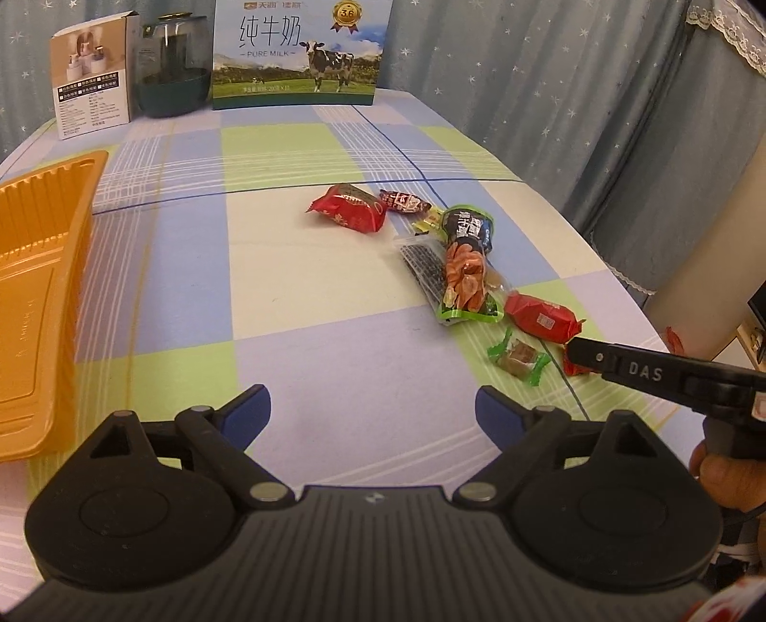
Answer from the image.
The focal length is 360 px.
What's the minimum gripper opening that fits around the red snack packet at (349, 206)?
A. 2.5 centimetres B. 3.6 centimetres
B. 3.6 centimetres
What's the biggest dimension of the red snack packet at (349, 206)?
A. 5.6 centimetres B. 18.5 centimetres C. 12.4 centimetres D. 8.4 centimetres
A. 5.6 centimetres
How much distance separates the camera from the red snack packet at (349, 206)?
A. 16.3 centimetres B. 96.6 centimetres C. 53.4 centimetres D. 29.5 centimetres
D. 29.5 centimetres
